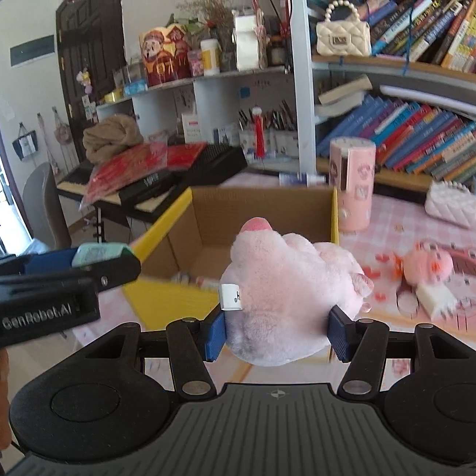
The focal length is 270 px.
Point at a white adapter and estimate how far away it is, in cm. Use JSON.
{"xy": [436, 298], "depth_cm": 31.6}
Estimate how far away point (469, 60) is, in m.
0.396
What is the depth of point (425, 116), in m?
0.538
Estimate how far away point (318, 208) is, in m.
0.401
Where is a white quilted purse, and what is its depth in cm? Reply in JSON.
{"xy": [452, 205], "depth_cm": 47.6}
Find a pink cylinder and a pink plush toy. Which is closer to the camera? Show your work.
Pink cylinder: pixel (354, 182), depth ≈ 44.3 cm
Pink plush toy: pixel (286, 289), depth ≈ 12.0 cm
Compare the depths: 12.0 < 44.3
Closer to the camera: pink plush toy
